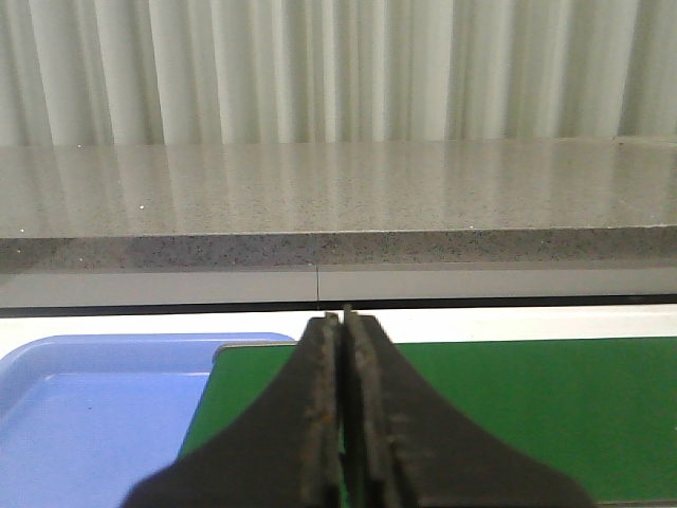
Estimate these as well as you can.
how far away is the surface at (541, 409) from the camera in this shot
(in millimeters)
319
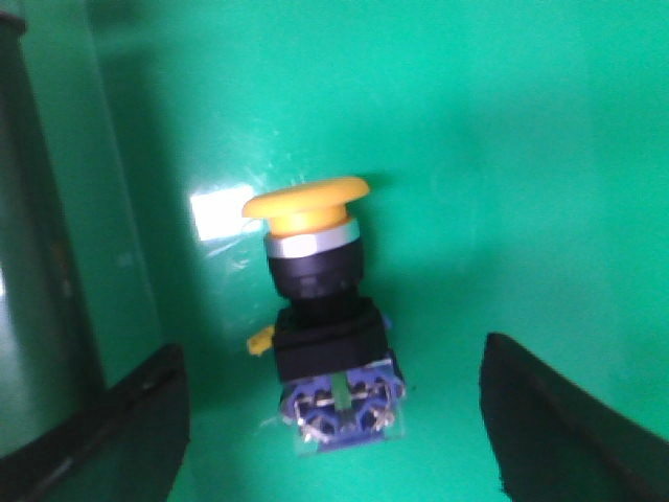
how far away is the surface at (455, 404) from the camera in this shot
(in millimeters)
185
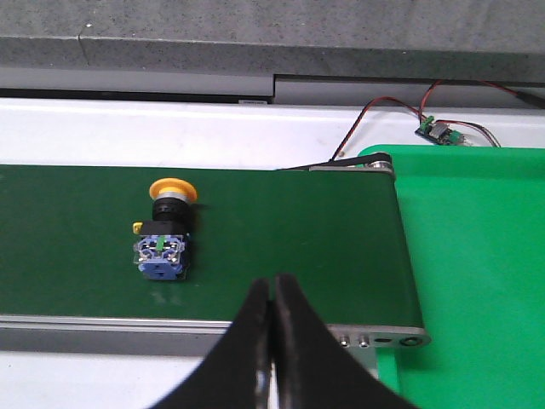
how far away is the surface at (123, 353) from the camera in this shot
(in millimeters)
347
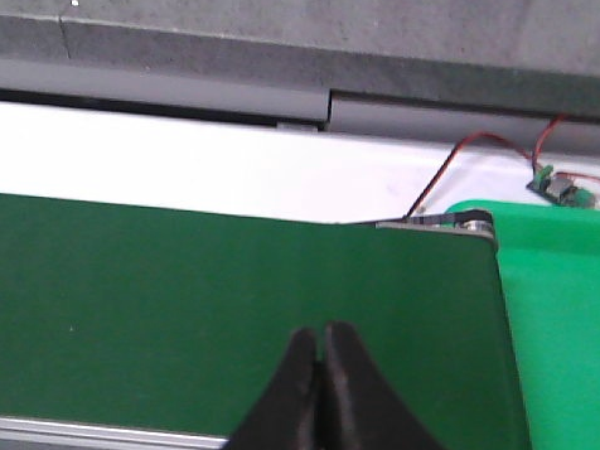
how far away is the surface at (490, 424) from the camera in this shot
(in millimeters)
309
